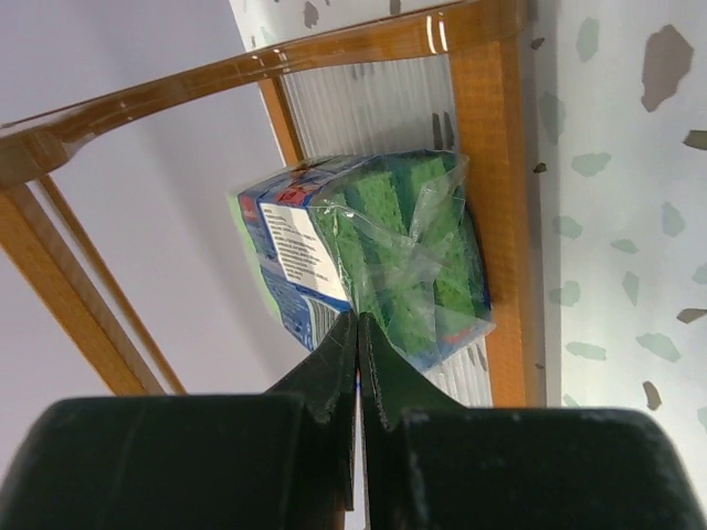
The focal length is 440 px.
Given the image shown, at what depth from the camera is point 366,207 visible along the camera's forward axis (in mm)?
135

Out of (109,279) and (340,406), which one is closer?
(340,406)

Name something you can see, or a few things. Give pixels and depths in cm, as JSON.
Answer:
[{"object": "blue-and-green sponge pack", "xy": [376, 248], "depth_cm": 13.7}]

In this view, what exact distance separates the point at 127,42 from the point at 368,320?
0.31 m

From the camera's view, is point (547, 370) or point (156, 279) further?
point (156, 279)

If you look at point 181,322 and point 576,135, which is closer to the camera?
point 576,135

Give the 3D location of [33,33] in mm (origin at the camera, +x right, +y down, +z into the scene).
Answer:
(-220, -160, 288)

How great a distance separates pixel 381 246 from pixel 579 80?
0.263ft

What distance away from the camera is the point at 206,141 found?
0.36m

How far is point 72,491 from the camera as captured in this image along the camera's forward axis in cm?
3.0

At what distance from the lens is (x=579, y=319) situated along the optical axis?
0.590ft

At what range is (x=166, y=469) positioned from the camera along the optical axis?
3.1 centimetres

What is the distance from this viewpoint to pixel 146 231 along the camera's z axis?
1.210 feet

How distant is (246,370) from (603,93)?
0.43 metres

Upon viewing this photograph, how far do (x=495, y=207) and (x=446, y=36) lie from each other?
6.1 cm

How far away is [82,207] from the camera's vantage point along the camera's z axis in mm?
333

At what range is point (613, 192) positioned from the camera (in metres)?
0.14

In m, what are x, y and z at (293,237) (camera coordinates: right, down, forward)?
(-0.024, -0.012, 0.153)
